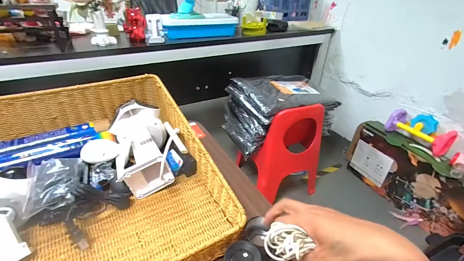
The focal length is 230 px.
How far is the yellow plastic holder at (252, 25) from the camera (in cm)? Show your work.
Endpoints: (241, 25), (267, 25)
Actual size ≈ 13.9 cm
Size in the image = 267 - 241 = 26 px
Depth = focal length · actual size / size in the image = 230 · 13.9 / 26 = 123.0 cm
